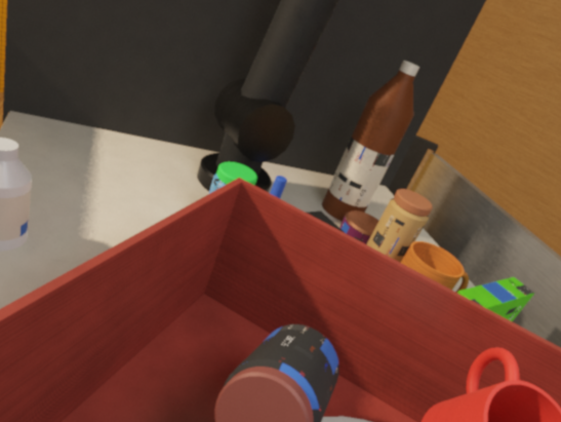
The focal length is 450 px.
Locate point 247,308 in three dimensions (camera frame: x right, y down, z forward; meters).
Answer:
(-0.041, 0.121, 0.556)

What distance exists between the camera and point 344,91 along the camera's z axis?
38.65 inches

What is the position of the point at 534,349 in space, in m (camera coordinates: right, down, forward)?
(0.246, 0.134, 0.432)

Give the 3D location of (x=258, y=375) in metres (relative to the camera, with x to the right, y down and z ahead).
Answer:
(-0.015, 0.116, 0.315)

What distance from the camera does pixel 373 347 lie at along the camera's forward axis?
0.503 meters

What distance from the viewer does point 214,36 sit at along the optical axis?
0.848m

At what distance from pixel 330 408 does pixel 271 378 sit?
0.689ft

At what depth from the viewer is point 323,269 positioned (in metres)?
0.495

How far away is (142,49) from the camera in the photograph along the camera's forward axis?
0.827m

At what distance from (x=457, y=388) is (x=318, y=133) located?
662 mm

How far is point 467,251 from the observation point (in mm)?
1010

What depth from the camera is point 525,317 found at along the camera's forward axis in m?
0.856

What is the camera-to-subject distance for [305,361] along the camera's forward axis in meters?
0.348

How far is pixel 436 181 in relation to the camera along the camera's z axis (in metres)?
1.132

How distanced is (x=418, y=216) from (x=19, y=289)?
54.4 centimetres

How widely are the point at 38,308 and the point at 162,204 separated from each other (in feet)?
1.508
